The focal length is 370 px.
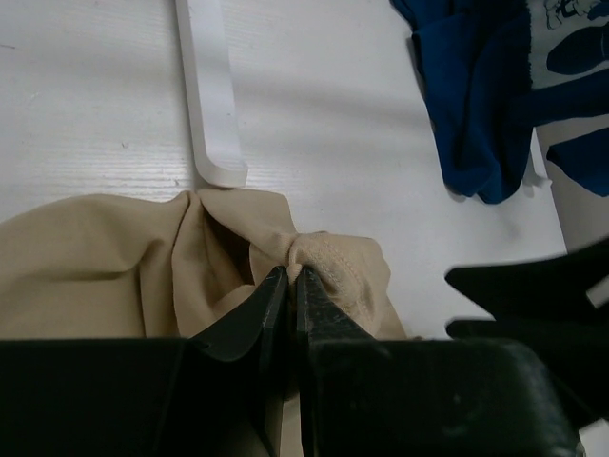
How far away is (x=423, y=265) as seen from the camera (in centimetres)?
40.0

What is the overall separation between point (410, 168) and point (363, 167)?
0.238 feet

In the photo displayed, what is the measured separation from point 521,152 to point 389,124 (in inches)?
9.44

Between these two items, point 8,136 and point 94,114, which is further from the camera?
point 94,114

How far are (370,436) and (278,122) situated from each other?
0.32m

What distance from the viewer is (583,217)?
631mm

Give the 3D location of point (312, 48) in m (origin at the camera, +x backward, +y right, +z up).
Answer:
(-0.367, 0.005, 0.184)

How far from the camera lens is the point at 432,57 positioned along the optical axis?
45.7 cm

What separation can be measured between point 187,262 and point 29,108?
0.435ft

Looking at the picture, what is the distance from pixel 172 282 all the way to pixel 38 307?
7.0 cm

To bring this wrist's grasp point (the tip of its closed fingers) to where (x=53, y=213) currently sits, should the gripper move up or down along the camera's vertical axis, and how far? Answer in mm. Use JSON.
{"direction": "up", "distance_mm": 28}

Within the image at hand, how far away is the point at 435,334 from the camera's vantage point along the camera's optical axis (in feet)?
1.28

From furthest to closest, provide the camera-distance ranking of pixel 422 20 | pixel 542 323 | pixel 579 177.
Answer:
pixel 422 20, pixel 579 177, pixel 542 323

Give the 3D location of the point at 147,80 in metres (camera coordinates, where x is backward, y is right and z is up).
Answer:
(-0.266, -0.115, 0.111)

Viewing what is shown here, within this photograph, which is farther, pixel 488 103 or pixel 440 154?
pixel 488 103

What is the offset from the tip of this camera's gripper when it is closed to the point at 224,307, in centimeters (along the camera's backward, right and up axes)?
(-7.1, -4.3, -2.7)

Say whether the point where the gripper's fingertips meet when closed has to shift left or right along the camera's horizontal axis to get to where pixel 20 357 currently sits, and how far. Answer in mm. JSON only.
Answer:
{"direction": "left", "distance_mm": 20}

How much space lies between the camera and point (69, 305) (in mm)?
209

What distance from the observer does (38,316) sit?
0.20 metres

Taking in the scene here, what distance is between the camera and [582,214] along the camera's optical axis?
2.073 feet

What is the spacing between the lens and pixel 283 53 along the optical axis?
1.130ft

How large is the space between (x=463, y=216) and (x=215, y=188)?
32.1cm

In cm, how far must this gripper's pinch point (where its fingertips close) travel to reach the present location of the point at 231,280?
10.6

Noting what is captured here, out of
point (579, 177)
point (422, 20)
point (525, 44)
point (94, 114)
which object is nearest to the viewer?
point (94, 114)

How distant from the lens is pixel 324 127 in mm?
356

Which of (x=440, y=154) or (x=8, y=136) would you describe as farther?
(x=440, y=154)

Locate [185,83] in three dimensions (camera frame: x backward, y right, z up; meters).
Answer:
(-0.279, -0.092, 0.114)
